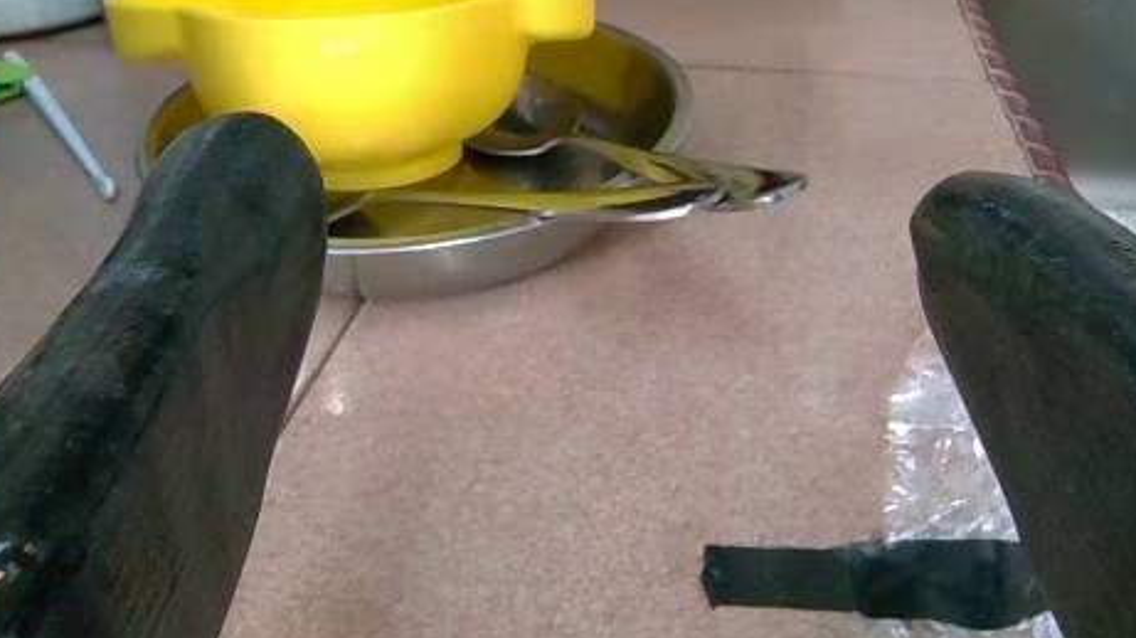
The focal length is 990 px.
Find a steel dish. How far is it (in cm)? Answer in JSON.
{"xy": [632, 107], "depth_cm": 32.2}
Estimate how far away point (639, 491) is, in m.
0.204
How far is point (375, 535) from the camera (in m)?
0.198
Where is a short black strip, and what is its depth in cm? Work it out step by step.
Pixel: (853, 577)
Edges: (871, 616), (873, 540)
Span in the image = sqrt((873 - 871)^2 + (616 - 540)^2) = 76 px
Real span ≈ 1.4 cm
Depth = focal length * real span / span in the image = 990 * 1.4 / 76 = 18.2 cm
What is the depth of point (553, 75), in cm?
34.7
